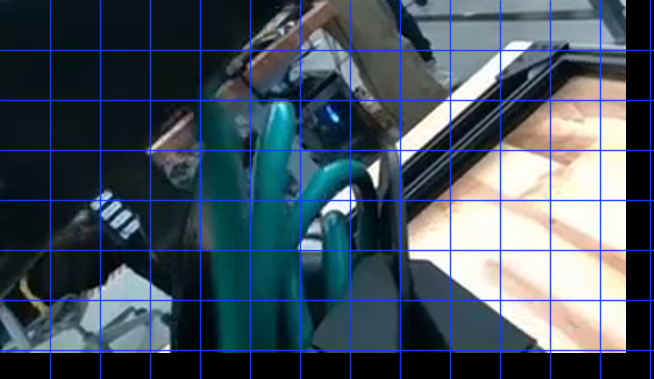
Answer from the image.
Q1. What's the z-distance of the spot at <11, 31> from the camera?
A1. About 62 mm

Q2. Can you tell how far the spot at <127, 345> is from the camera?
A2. About 3099 mm

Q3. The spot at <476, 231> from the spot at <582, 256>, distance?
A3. About 117 mm

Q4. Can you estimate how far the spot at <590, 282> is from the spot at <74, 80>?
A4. About 392 mm

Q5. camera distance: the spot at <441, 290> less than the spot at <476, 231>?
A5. Yes

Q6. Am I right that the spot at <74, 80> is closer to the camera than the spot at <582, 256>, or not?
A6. Yes

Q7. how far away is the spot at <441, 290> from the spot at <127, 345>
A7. About 3233 mm

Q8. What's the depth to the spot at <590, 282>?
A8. About 397 mm

